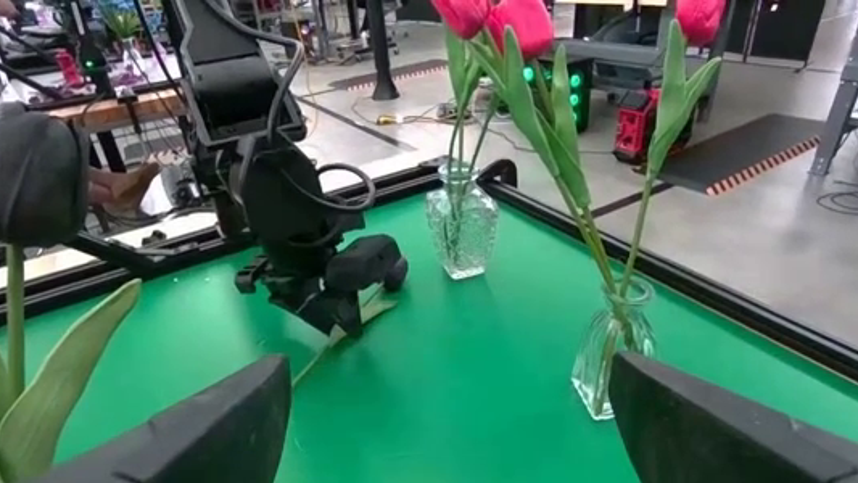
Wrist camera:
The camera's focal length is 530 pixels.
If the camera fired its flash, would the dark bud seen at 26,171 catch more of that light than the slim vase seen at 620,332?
Yes.

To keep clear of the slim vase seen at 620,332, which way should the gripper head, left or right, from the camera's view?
Left.

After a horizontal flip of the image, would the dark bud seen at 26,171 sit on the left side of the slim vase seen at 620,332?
No.

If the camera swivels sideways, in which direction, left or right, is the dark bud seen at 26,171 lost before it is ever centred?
Right.

